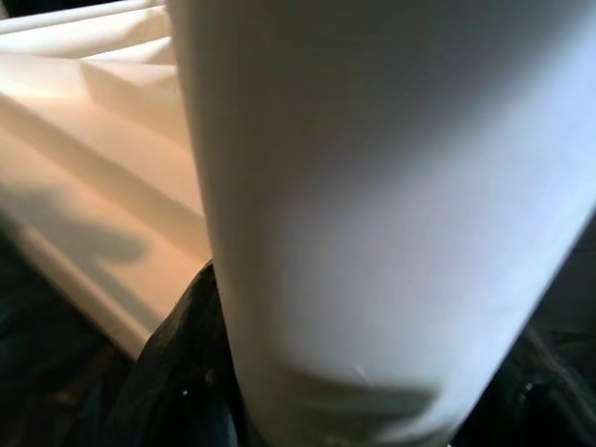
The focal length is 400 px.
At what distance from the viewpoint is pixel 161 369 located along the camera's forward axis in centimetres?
6.0

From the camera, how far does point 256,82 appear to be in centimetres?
4.7

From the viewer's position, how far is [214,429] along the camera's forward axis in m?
0.06

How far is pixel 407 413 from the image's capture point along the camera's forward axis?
57mm

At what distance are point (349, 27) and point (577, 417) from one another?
6.0 centimetres

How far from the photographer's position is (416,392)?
5.6 cm

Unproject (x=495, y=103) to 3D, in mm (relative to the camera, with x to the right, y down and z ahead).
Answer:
(22, -13, 44)

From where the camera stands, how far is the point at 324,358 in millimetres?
54

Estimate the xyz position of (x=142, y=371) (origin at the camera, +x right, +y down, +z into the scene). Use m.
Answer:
(-0.024, 0.023, 0.061)

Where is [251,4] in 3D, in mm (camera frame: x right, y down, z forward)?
(-5, -23, 42)

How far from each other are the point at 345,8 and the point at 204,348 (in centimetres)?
5.0

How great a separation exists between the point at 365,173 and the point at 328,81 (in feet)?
0.04

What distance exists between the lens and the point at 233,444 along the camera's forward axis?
62 millimetres

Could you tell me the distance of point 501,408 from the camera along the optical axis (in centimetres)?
5.9

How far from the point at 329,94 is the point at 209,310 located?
0.132ft

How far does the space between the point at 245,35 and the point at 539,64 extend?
0.03 metres

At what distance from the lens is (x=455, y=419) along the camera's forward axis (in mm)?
61
